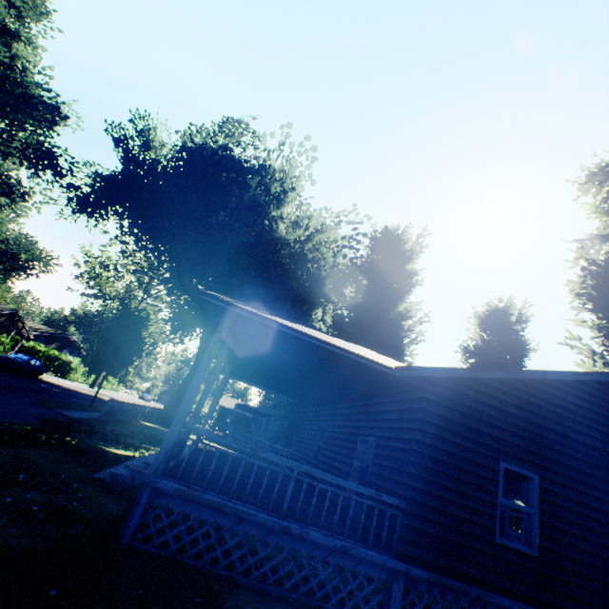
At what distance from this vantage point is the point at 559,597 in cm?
629

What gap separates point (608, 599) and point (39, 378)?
40.5 m

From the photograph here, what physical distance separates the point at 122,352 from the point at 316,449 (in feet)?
51.1

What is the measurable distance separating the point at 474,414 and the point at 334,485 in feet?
17.5

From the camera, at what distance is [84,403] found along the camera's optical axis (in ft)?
70.8

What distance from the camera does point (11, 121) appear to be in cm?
2555

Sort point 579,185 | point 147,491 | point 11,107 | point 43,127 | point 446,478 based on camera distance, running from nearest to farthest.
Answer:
point 147,491 → point 446,478 → point 579,185 → point 11,107 → point 43,127

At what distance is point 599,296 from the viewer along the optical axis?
15250 mm

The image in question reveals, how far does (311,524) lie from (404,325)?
15.3 meters

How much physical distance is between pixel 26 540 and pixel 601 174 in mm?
27479

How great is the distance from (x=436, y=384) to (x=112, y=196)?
99.9ft

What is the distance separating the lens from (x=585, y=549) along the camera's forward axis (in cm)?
676

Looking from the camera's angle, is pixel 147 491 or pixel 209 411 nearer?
pixel 147 491

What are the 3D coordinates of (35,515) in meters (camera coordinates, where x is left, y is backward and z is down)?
(4.47, -5.06, 3.50)

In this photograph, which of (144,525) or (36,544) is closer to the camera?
(36,544)

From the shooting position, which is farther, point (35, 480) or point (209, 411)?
point (209, 411)

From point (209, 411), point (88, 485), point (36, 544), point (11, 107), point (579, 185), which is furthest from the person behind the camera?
point (11, 107)

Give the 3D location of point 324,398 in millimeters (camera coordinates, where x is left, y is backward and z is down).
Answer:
(-882, -13133, 4042)

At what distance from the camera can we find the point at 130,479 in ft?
25.2

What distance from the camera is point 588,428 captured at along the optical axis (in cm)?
787

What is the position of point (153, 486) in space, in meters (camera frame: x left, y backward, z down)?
(2.69, -5.43, 3.25)

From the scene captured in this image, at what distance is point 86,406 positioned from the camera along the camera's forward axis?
66.9 ft

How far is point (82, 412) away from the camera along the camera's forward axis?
56.9 feet
